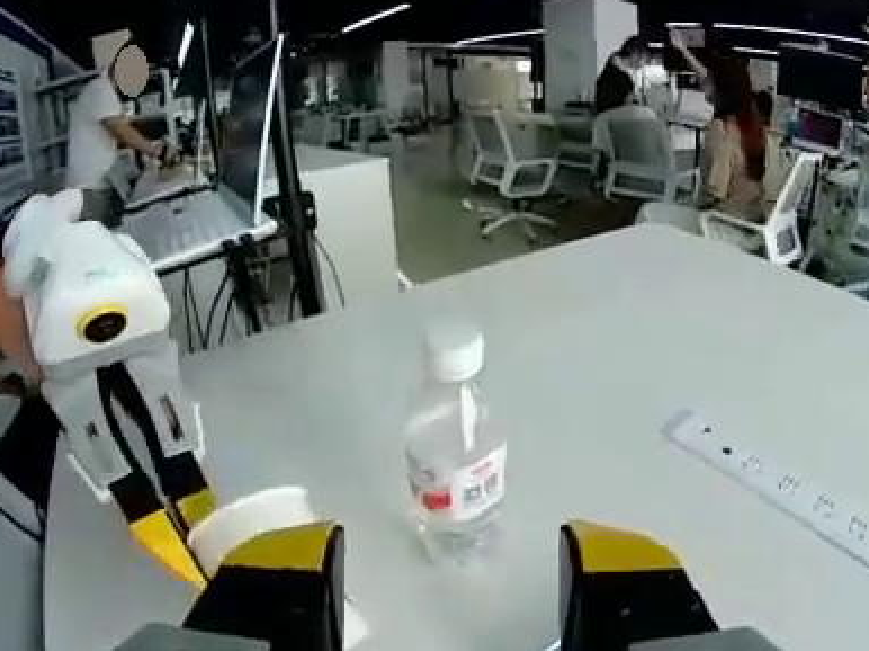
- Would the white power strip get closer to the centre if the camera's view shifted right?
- Yes
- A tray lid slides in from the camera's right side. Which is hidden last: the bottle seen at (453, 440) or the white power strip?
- The bottle
